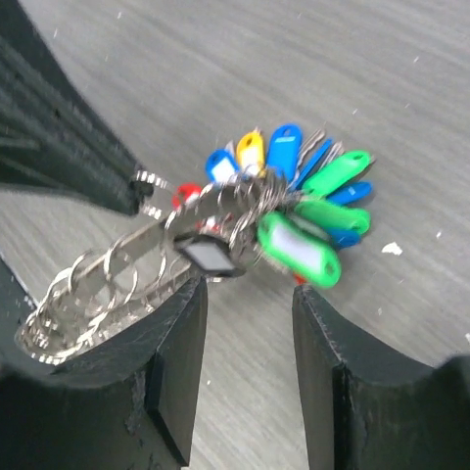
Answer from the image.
Operator: Would you say the blue tag at (286, 139) is to the right of my fingertips? (yes/no)
Robot: yes
Operator: How should the gripper move sideways to get away from the green tag at (291, 247): to the left or to the right?
Robot: left
Operator: With a forward move of 4 cm, do the fingertips end up short of where they'd be level with the green tag at (291, 247)? (yes/no)
Robot: no
Operator: is the green tag at (291, 247) down or up from the blue tag at (286, 139) in the frame
Robot: down
Operator: Does the yellow tag at (251, 144) lie more than 10 cm away from the gripper's fingertips in a direct line? (yes/no)
Robot: yes
